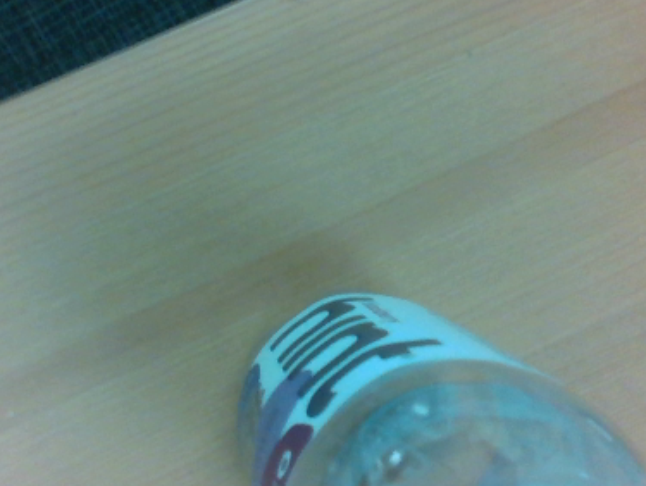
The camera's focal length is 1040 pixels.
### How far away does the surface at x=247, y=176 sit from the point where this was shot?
258 millimeters

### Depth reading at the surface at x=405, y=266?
266 millimeters

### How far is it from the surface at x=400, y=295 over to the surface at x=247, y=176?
49 millimeters

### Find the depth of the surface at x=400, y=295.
267 millimeters

